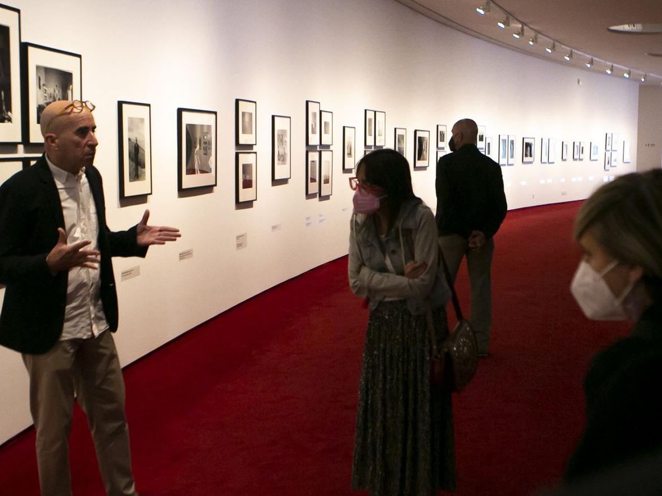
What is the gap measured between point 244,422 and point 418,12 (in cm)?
1501

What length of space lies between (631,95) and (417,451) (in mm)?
39472

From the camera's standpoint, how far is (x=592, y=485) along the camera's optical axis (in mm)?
446

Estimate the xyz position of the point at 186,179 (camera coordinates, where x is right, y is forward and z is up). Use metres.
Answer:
(-1.59, 10.17, 0.75)

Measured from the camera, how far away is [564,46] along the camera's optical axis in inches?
1088

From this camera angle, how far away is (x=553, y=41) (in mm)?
26492

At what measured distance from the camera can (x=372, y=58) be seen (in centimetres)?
1730

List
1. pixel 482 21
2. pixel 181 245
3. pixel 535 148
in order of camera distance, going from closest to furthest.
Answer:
pixel 181 245
pixel 482 21
pixel 535 148

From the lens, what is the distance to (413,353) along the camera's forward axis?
187 inches

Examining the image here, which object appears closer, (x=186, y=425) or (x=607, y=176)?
(x=186, y=425)

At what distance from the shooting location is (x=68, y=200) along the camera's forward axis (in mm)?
5090

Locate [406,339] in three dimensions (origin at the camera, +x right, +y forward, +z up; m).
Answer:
(0.40, 4.75, -0.49)

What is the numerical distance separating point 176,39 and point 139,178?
1779 mm

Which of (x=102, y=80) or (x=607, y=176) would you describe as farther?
(x=607, y=176)

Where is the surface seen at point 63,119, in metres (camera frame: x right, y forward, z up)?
(-1.39, 4.90, 0.67)

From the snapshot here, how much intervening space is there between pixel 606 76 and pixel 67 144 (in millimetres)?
35895

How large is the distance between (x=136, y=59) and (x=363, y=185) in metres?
4.89

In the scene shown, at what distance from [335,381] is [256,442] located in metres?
1.77

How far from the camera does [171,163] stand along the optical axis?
9.87 meters

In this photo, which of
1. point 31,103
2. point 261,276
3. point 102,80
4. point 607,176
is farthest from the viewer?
point 607,176

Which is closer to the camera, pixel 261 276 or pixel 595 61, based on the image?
pixel 261 276

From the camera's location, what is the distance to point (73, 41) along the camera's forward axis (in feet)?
25.1

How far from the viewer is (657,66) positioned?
32.9m
